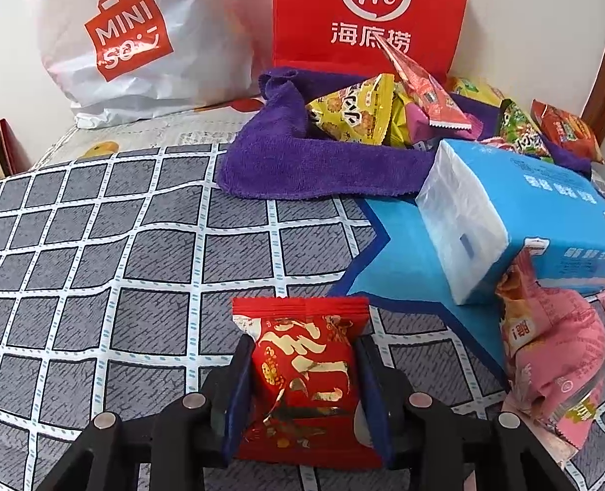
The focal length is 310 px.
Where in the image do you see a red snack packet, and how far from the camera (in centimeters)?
(304, 376), 9.1 centimeters

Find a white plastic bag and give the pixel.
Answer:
(123,21)

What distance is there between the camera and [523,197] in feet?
0.40

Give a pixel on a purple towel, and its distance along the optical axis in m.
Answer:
(311, 165), 0.180 m

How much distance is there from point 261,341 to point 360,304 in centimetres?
4.2

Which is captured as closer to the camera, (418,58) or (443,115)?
(443,115)

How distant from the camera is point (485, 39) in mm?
355

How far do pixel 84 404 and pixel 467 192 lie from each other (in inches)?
8.18

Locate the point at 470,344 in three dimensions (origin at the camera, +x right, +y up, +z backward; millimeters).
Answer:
(84, -48, -130)

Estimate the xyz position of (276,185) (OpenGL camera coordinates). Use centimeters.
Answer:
(-1.6, 3.7, -18.7)

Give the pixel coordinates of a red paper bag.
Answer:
[371, 1]

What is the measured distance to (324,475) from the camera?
8.7 cm

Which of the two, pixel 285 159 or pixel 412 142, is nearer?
pixel 285 159

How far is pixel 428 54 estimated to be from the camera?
30.0 centimetres

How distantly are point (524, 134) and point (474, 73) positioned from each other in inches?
9.09

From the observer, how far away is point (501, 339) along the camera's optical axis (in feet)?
0.43

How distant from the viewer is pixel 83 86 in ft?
0.82

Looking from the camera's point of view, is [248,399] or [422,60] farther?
[422,60]

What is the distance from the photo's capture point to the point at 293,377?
9.1 cm

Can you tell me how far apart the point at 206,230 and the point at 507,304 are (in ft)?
0.53

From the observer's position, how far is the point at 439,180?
17.0 cm
